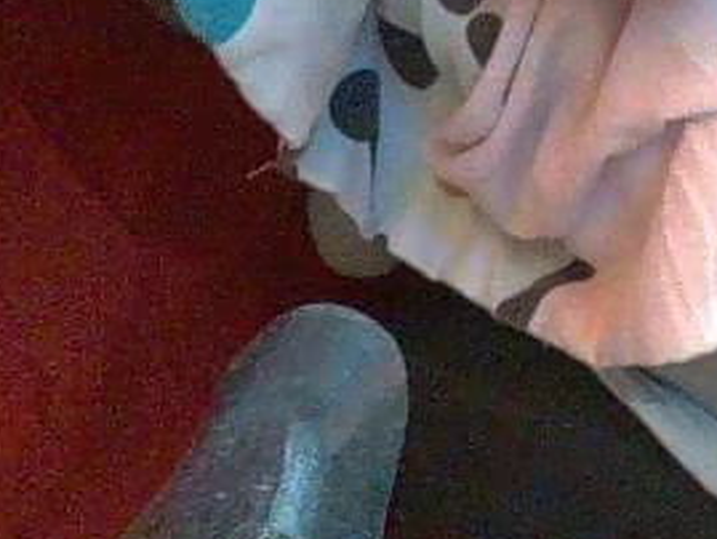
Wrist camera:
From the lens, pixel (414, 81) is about 27.0 centimetres away.
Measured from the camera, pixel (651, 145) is 19.8 centimetres away.
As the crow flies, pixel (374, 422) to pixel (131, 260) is 26.3 centimetres.
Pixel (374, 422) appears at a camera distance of 8.8 centimetres.
